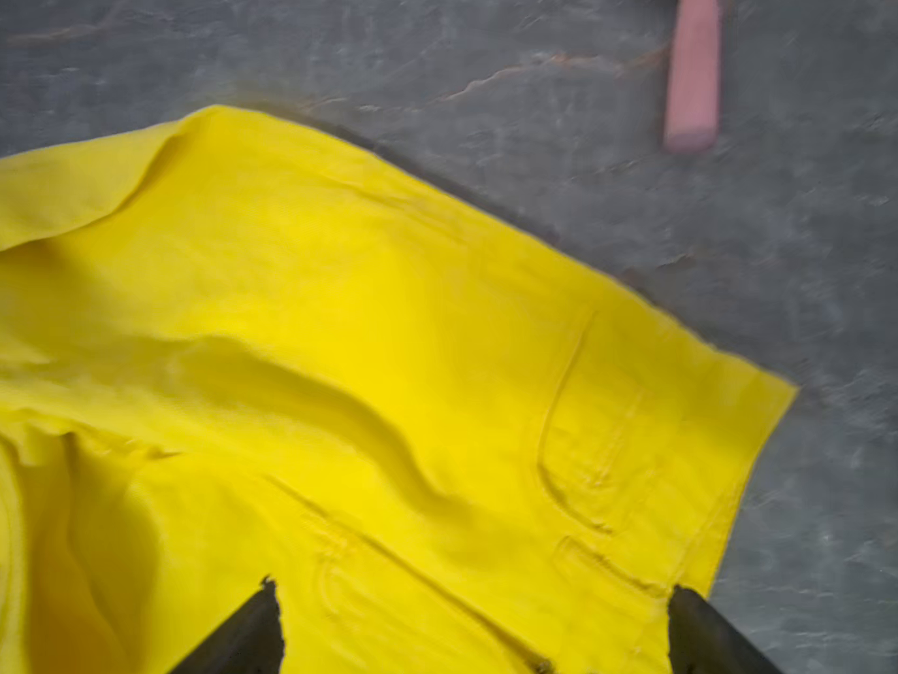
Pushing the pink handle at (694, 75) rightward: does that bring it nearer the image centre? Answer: No.
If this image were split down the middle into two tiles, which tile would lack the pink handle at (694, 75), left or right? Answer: Left.
